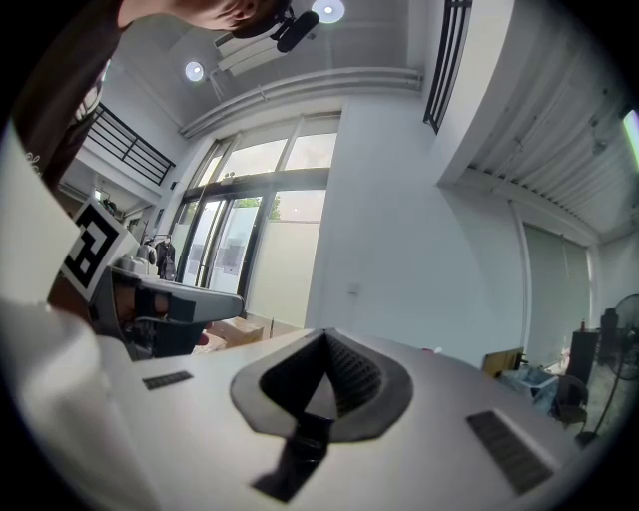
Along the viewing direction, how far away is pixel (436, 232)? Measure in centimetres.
122 centimetres

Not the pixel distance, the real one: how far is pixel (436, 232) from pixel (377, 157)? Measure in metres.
1.08 metres

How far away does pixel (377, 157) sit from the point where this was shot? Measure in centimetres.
155 centimetres

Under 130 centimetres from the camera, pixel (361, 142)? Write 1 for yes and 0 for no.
0

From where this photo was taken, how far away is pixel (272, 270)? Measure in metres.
1.75 metres

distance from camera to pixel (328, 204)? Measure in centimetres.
148 centimetres

